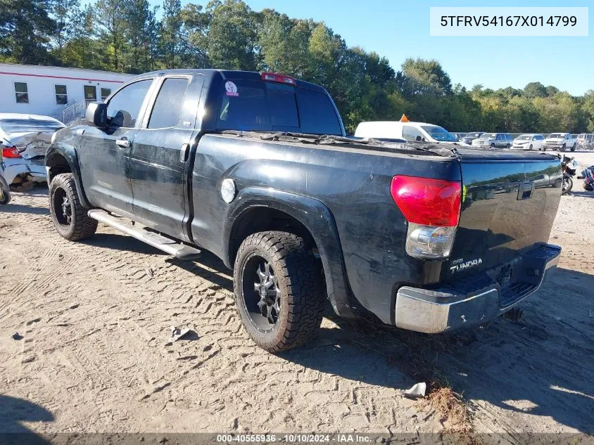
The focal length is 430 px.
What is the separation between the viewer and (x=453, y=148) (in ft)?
9.69

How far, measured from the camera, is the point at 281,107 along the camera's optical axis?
14.5ft

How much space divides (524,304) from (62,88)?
90.8 feet

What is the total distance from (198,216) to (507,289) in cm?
247

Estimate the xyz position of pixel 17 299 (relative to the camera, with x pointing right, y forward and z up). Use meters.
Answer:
(-2.62, 4.04, -0.72)

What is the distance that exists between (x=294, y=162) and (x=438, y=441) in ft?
6.17

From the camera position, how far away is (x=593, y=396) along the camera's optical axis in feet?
9.53

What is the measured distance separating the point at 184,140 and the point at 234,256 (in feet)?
3.64

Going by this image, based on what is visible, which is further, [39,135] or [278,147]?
[39,135]

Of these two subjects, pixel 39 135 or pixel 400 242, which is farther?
pixel 39 135

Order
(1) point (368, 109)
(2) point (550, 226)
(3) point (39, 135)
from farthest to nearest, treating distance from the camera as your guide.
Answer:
1. (1) point (368, 109)
2. (3) point (39, 135)
3. (2) point (550, 226)

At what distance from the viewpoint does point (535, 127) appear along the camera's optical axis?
225 ft

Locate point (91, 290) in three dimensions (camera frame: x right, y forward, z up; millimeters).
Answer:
(-2023, 4248, -671)

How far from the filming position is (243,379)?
293 centimetres

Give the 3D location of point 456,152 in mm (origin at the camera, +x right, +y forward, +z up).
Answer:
(982, 2659, 429)

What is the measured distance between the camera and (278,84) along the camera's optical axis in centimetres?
440

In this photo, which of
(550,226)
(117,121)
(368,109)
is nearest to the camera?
(550,226)

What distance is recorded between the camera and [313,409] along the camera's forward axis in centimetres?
267

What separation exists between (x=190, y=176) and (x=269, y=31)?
47982mm

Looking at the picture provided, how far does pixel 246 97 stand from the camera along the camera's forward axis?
162 inches

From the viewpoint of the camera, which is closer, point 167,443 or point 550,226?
point 167,443

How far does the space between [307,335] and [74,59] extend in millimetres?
54305

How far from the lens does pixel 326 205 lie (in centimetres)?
269
